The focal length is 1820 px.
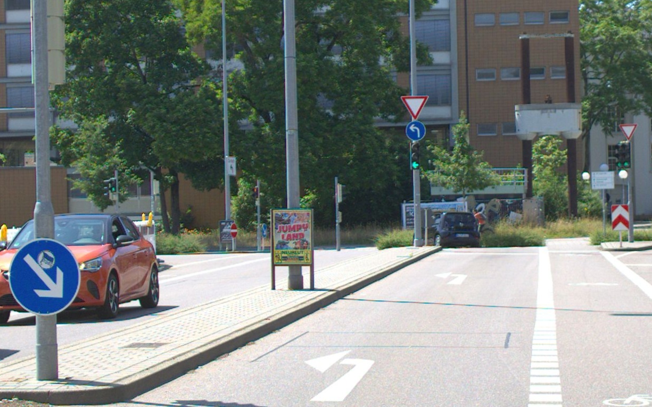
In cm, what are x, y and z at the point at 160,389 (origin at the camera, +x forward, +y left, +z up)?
(1449, 132, -147)

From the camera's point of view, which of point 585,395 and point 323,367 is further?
point 323,367

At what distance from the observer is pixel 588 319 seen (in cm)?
2352

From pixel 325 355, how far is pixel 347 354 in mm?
388

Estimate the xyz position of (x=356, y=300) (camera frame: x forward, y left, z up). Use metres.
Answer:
(27.49, -0.46, -1.45)

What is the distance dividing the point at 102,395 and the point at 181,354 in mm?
3161

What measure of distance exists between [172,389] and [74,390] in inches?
50.0

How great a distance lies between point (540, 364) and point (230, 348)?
300 cm

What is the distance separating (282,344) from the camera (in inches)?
769

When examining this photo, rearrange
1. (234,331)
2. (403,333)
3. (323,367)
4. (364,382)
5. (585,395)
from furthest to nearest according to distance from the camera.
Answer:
1. (403,333)
2. (234,331)
3. (323,367)
4. (364,382)
5. (585,395)

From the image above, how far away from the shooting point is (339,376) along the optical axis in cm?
1596

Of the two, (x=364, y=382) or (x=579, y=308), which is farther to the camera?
(x=579, y=308)

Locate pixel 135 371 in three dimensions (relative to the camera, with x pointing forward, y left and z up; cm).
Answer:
(1509, 157, -138)

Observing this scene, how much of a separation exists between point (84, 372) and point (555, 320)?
9923 millimetres

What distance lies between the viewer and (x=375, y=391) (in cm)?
1465

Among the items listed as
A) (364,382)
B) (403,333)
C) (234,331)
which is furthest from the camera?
(403,333)

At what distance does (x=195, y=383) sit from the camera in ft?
50.1

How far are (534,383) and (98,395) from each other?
12.6 ft

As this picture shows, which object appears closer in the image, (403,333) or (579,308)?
(403,333)

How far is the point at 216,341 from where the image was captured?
1815cm

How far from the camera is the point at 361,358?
57.9 feet

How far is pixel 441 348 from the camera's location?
18949mm

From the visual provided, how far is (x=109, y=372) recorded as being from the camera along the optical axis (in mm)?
15055
